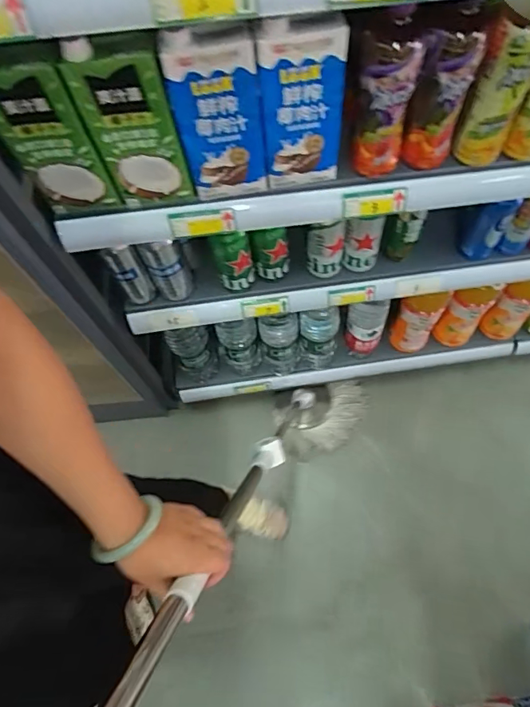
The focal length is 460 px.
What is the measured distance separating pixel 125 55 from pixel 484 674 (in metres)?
1.404

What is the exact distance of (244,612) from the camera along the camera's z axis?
1.118 m

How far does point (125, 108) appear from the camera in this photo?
0.535 m

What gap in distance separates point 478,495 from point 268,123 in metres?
1.041

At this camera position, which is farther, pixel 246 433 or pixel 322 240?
pixel 246 433

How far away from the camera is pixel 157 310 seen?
0.888 metres

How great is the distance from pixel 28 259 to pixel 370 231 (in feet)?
1.726

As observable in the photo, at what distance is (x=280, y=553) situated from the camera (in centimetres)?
119.0

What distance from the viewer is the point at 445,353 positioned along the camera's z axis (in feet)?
3.931

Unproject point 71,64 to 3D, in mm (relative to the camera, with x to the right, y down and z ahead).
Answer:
(-189, -285, 485)

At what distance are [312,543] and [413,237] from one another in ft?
2.675

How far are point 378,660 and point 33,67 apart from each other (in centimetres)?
127.0

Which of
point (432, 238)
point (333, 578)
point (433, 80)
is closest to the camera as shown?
point (433, 80)

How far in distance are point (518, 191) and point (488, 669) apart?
110.8 centimetres

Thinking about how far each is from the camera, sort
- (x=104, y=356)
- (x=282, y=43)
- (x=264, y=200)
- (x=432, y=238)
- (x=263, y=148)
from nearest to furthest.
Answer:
1. (x=282, y=43)
2. (x=263, y=148)
3. (x=264, y=200)
4. (x=432, y=238)
5. (x=104, y=356)

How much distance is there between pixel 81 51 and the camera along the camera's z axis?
48.0 centimetres

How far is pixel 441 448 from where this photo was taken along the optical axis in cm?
122.0

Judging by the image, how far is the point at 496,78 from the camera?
1.754 ft

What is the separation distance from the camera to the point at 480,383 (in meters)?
1.298

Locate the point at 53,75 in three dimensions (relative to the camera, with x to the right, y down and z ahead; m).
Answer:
(-0.209, -0.278, 0.493)

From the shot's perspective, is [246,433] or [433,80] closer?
[433,80]

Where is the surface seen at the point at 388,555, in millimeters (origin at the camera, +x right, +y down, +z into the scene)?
(320, 521, 1137)

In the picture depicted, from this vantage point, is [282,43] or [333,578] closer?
[282,43]
